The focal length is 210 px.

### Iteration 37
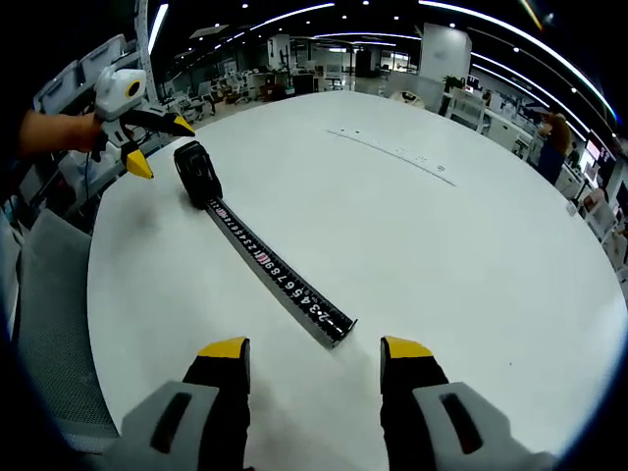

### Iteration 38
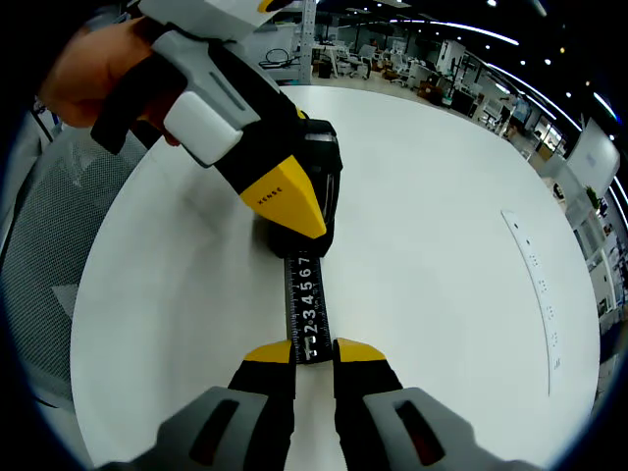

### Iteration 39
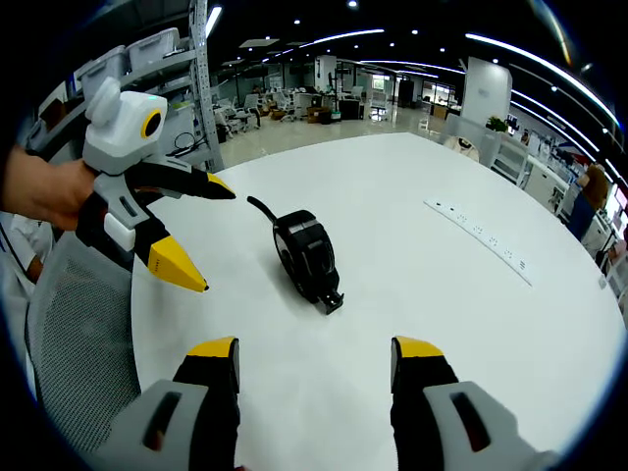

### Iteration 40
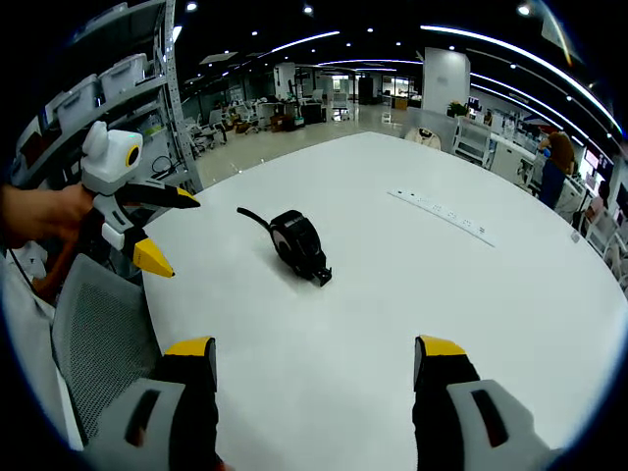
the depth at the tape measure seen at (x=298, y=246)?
27.7 centimetres
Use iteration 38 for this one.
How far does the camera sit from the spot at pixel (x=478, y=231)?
19.8 centimetres
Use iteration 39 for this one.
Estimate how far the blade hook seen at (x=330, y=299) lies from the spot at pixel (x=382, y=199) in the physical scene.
26.0 centimetres
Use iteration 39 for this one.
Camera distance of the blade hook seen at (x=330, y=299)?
22.5 centimetres
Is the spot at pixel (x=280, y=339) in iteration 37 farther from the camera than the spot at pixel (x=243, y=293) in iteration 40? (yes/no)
No
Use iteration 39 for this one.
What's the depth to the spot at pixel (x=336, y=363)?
18.5 centimetres
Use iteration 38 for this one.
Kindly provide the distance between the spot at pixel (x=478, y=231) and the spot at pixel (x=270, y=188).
24.2 centimetres
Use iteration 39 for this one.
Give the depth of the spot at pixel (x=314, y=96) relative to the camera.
398.3 centimetres
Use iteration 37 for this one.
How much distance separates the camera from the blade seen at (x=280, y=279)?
17.5 centimetres
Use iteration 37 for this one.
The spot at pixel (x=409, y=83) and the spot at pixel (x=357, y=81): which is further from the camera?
The spot at pixel (x=357, y=81)
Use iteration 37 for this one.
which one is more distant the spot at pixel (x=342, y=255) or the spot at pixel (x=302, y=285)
The spot at pixel (x=342, y=255)
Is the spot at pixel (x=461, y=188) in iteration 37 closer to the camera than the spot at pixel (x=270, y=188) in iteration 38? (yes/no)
No
